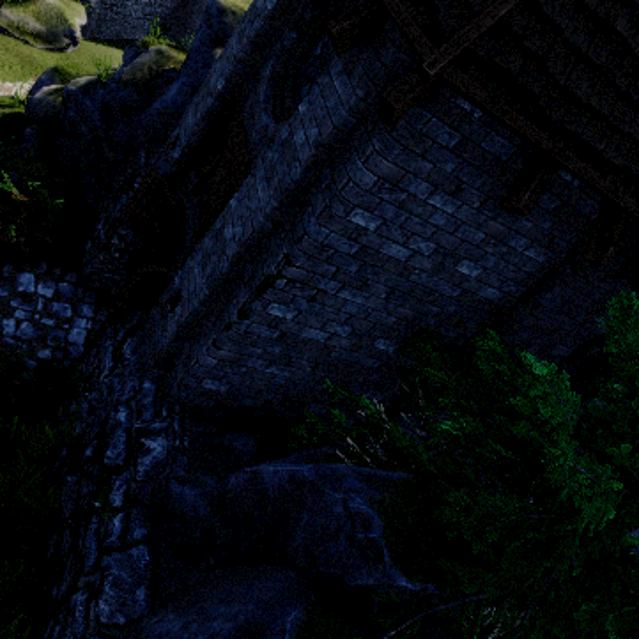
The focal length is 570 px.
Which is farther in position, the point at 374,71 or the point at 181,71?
the point at 181,71

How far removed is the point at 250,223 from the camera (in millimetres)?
6240

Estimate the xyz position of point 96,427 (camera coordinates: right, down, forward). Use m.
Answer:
(-2.84, 1.33, 7.57)

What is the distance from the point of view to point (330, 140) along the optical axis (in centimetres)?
541

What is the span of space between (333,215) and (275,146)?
4.74ft

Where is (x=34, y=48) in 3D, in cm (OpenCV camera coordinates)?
(-1060, -1016, 2036)

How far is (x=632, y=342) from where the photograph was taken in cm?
453

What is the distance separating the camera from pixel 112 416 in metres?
7.34

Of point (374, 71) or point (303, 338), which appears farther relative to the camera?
point (303, 338)

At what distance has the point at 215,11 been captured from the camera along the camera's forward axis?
10911 millimetres

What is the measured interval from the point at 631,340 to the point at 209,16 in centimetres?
1015

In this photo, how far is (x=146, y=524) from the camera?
252 inches

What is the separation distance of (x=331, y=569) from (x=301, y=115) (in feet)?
14.3

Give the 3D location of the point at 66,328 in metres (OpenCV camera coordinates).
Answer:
(-4.26, 0.09, 9.81)

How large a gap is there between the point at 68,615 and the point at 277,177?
5.04 metres

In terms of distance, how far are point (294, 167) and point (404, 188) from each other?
47.5 inches

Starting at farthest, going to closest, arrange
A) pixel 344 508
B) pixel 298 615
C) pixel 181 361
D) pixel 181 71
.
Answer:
pixel 181 71
pixel 181 361
pixel 344 508
pixel 298 615

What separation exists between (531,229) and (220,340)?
3.70 meters

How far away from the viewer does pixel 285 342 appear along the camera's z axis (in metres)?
6.79

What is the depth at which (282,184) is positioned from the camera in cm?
586

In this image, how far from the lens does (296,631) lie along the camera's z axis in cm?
440

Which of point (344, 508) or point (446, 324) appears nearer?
point (344, 508)

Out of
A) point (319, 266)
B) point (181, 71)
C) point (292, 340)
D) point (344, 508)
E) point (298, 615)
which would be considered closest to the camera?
point (298, 615)
